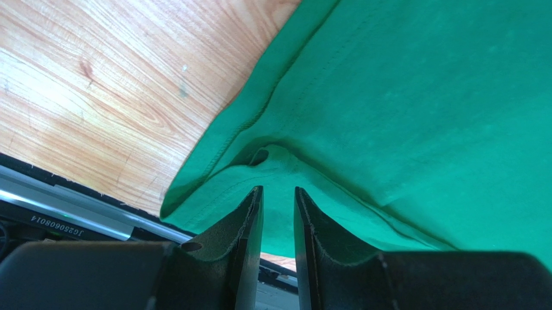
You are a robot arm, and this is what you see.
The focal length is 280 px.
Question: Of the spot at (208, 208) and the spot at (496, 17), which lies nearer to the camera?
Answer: spot at (496, 17)

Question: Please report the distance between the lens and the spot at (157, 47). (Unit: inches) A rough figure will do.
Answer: 5

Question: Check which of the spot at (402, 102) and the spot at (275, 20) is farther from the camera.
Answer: spot at (402, 102)

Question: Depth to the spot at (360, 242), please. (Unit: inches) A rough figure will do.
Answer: 3

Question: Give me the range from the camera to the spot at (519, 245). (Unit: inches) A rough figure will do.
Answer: 10

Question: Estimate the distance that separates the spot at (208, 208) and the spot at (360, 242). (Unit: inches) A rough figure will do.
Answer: 6

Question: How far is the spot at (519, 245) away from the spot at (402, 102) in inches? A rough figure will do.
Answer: 9

